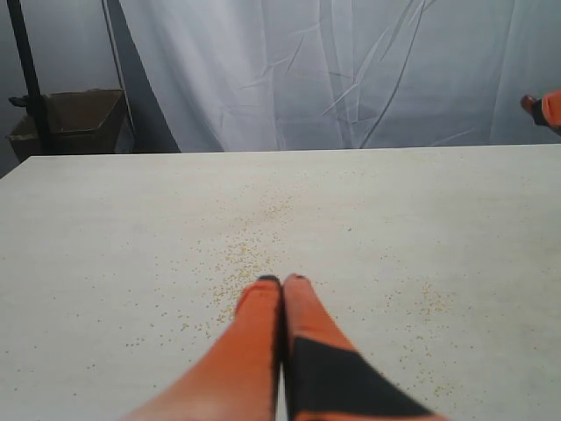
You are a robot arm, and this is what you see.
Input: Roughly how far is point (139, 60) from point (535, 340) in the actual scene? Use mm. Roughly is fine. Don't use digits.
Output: Eight hundred sixty millimetres
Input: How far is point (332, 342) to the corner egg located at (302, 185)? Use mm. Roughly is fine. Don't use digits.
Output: No corner egg in this image
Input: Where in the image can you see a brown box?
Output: (83, 118)
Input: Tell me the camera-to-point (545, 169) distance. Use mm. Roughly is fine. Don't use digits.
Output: Six hundred nineteen millimetres
